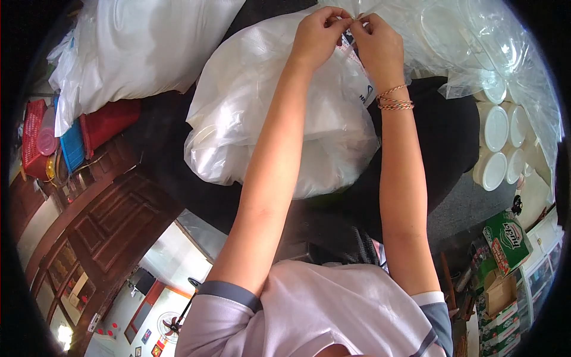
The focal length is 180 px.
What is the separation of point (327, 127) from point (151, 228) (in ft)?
2.985

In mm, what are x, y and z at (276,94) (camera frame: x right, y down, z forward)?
(-17, -123, 227)

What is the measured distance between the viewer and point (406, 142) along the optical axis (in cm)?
19.7

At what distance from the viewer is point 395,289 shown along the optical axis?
0.169 metres

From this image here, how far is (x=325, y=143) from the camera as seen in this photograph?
36.2 cm

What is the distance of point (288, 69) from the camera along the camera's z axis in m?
0.212

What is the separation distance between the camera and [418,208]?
20.6cm

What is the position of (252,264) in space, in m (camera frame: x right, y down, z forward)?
(-0.044, 0.096, 0.203)

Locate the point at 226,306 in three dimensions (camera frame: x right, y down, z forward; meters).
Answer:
(-0.066, 0.128, 0.154)

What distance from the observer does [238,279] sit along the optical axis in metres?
0.181

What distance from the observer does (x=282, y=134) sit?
234mm

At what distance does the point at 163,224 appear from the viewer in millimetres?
761

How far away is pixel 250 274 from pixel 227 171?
211mm

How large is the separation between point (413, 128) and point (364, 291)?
216 millimetres

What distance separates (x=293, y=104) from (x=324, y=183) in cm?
21.7

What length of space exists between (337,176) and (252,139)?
0.678 feet

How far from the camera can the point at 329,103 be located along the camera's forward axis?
26.5 centimetres
